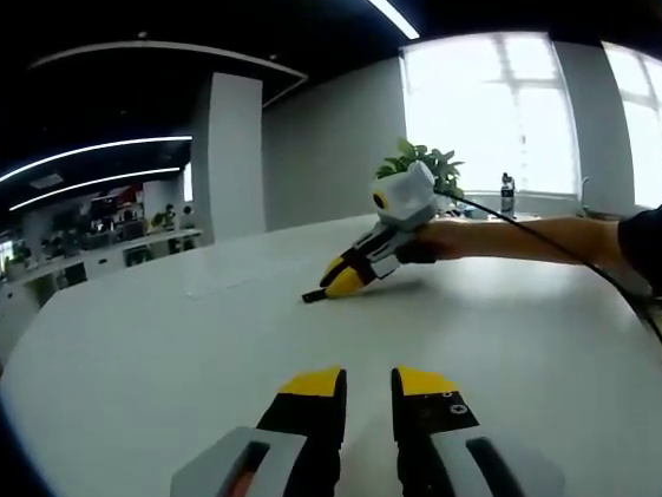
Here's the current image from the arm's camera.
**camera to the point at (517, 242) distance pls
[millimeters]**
260 mm

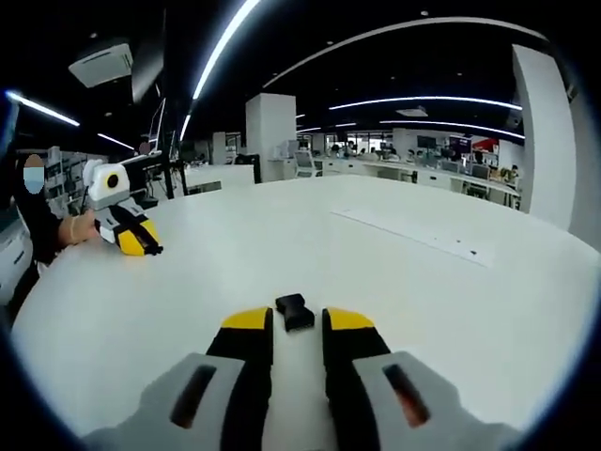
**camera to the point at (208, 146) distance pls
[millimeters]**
4949 mm

